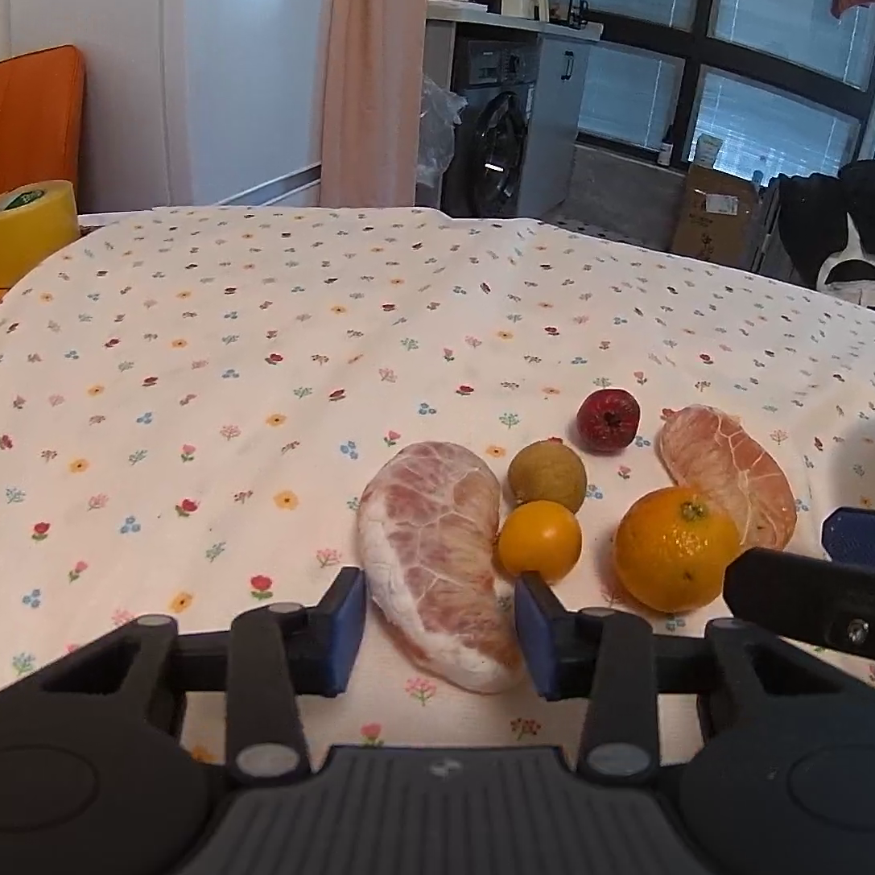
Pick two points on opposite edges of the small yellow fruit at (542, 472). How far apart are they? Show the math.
Physical size ≈ 2.6 cm
Edge pixels: (509, 467), (586, 479)
Size in pixels = sqrt((586 - 509)^2 + (479 - 467)^2) = 78 px
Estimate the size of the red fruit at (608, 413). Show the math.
Physical size ≈ 2.4 cm
Edge pixels: (608, 389), (608, 452)
Size in pixels = 452 - 389 = 63 px
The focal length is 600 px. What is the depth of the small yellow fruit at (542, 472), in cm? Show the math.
Depth = focal length * physical size / size in pixels = 600 * 2.6 / 78 = 20.0 cm
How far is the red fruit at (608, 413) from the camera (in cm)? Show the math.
Depth = focal length * physical size / size in pixels = 600 * 2.4 / 63 = 22.9 cm
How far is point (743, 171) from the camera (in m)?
2.214
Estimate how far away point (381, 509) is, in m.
0.170
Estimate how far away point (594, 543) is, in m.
0.193
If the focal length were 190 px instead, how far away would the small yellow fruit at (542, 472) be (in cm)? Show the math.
Depth = focal length * physical size / size in pixels = 190 * 2.6 / 78 = 6.3 cm
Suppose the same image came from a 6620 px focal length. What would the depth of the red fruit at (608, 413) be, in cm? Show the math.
Depth = focal length * physical size / size in pixels = 6620 * 2.4 / 63 = 252.2 cm
